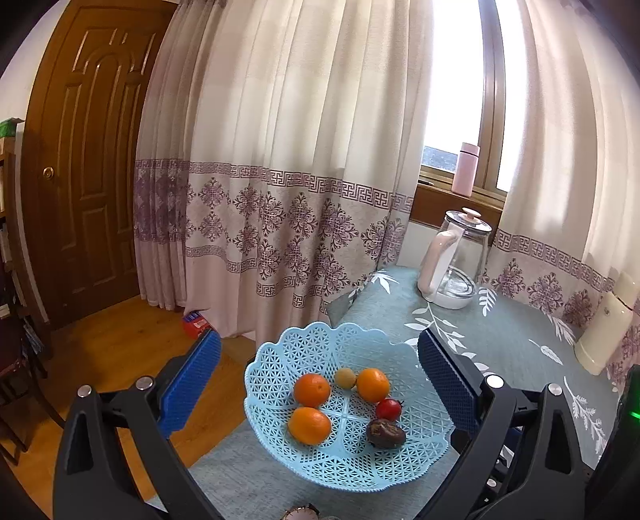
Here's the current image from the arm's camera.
**Looking at this photo, what's the depth of the spot at [199, 309]?
A: 1242 millimetres
B: 3993 millimetres
C: 2227 millimetres**
A

**depth of the spot at [422, 310]
A: 260 millimetres
B: 453 millimetres**
B

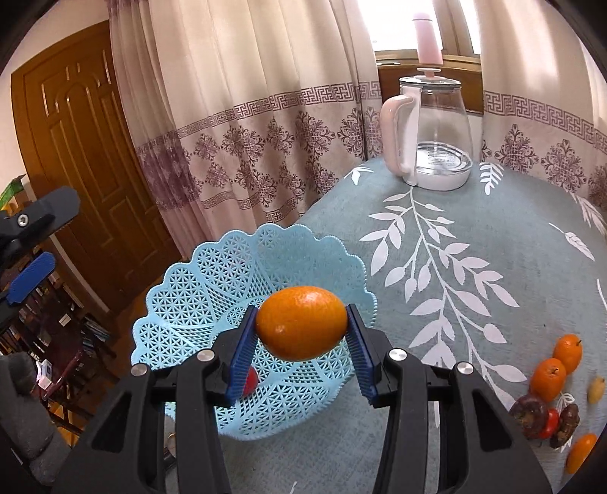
**Looking at this photo, what's the depth of the spot at [157, 290]?
A: 209 millimetres
B: 131 millimetres
C: 332 millimetres**
A

**depth of the spot at [393, 170]
A: 167 millimetres
B: 344 millimetres**
B

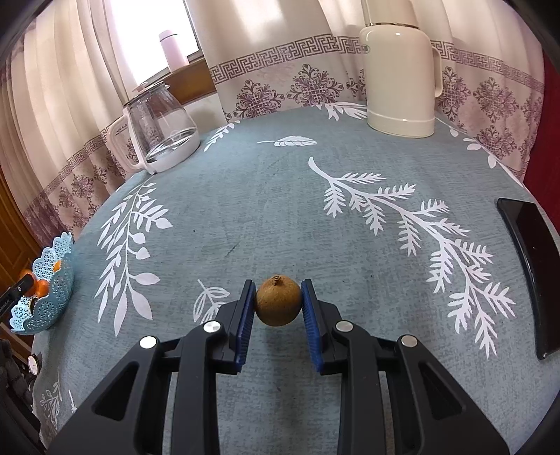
**Looking at this photo, what's the depth of the spot at [327, 271]?
A: 150 millimetres
B: 31 millimetres
C: 88 millimetres
D: 52 millimetres**
A

**depth of the spot at [105, 259]
A: 166 millimetres
B: 239 millimetres**
B

